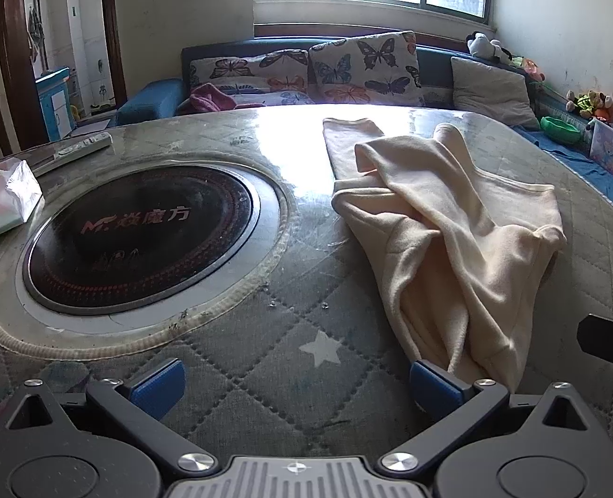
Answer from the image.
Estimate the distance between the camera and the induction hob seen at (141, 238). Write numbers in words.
twenty-eight centimetres

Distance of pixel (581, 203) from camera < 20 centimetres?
no

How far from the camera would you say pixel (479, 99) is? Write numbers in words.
one hundred eighty-four centimetres

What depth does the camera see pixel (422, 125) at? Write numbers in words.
fifty-three centimetres

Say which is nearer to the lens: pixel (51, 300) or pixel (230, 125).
pixel (51, 300)

